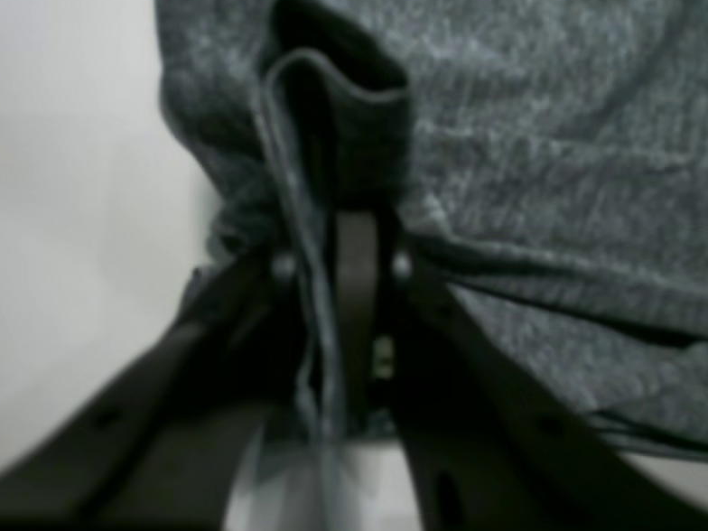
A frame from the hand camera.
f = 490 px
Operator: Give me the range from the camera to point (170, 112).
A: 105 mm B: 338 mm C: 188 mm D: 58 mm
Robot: A: 105 mm
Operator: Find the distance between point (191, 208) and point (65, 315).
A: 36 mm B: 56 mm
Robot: A: 36 mm
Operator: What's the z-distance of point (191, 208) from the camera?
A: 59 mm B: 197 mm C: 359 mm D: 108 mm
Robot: D: 108 mm
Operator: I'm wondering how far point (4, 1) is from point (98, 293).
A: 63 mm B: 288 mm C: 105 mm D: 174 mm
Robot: A: 63 mm
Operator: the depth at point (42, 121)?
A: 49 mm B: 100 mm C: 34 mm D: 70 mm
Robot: B: 100 mm
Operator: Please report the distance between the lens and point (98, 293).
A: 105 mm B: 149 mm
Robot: A: 105 mm
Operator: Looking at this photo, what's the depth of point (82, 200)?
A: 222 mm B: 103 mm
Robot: B: 103 mm
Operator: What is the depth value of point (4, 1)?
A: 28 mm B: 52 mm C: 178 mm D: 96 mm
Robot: D: 96 mm
